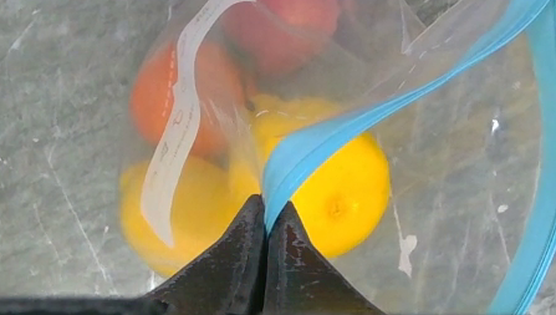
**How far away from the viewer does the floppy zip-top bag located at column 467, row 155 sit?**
About 40.1 cm.

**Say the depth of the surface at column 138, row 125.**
About 36.8 cm.

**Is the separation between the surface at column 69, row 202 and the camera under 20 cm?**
No.

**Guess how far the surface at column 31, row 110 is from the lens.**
About 35.8 cm.

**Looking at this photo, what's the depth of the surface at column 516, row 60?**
About 39.8 cm.

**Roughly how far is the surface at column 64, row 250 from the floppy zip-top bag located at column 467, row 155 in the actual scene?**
About 29.8 cm.

